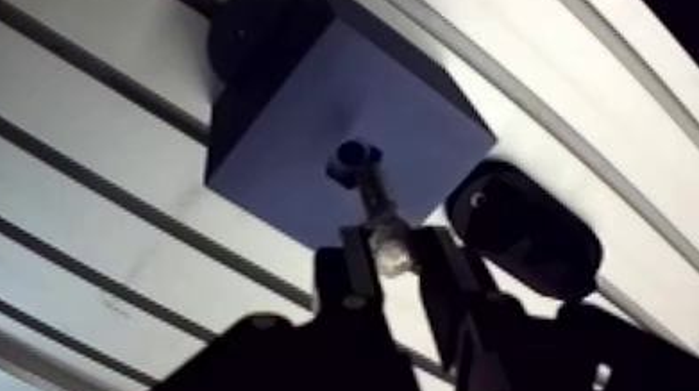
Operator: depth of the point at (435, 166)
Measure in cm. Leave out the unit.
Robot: 24.2
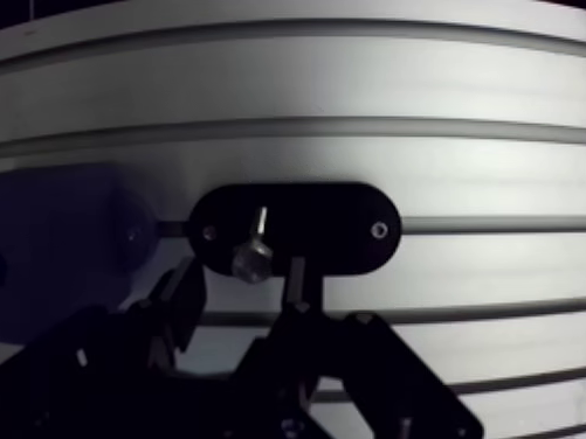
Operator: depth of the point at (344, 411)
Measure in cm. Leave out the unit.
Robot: 24.5
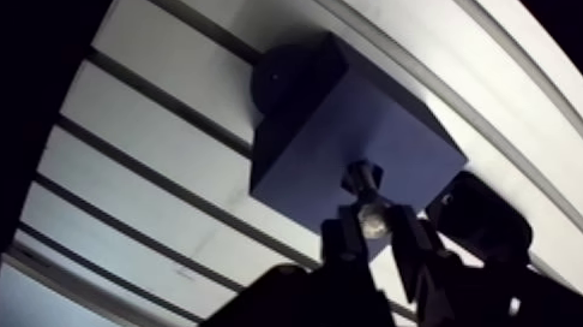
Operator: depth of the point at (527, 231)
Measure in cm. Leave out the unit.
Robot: 30.4
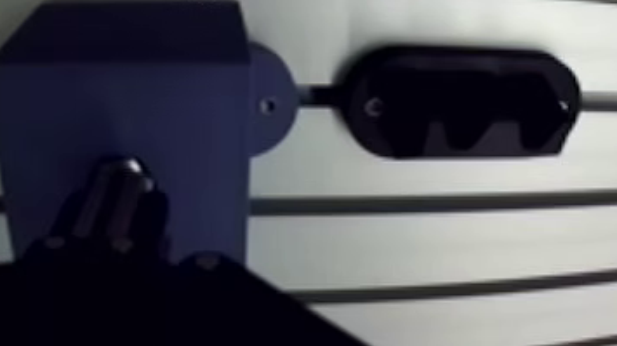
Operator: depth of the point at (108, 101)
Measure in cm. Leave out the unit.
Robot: 17.6
